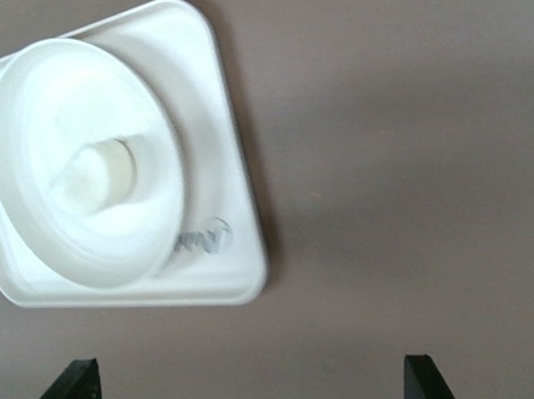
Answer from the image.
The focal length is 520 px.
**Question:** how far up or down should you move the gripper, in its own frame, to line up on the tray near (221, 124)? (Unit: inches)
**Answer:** Up 2.9 in.

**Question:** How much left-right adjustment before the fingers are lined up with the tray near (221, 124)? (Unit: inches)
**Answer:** Left 1.3 in.

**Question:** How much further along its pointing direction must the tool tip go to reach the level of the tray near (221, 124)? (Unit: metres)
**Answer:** 0.200 m.

